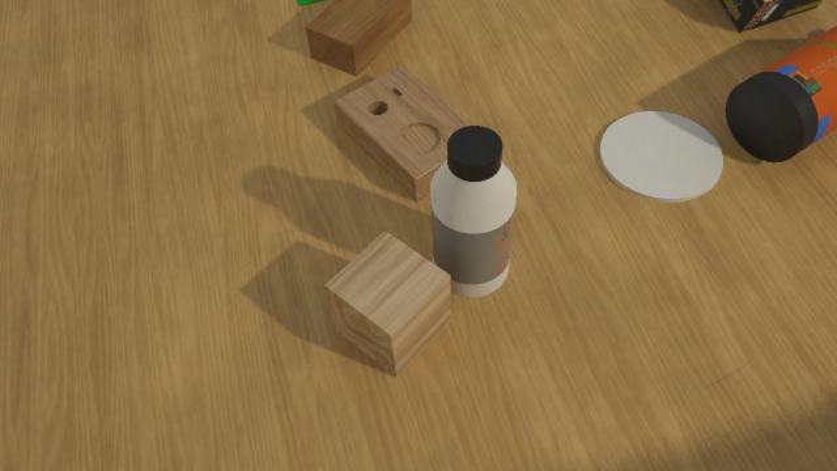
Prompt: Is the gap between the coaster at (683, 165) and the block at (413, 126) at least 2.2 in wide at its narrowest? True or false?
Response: True

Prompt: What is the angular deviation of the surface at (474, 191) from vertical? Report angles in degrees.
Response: Around 28 deg

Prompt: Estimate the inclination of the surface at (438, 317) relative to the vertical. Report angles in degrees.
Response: Around 0 deg

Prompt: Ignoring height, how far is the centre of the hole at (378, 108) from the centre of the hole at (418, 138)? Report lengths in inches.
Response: Around 1.7 in

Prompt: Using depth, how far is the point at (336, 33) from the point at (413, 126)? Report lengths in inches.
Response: Around 4.5 in

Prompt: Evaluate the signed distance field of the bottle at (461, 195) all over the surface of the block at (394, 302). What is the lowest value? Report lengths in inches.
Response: Around 0.6 in

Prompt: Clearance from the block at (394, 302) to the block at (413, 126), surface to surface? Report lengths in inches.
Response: Around 2.6 in

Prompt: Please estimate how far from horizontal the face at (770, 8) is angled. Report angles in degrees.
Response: Around 72 deg

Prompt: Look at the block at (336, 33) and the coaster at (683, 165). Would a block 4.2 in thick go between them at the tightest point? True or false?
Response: True

